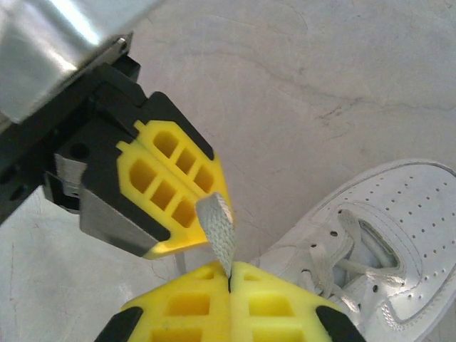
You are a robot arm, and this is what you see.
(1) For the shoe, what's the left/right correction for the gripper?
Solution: Right: 7.6 cm
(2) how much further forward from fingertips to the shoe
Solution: 4.5 cm
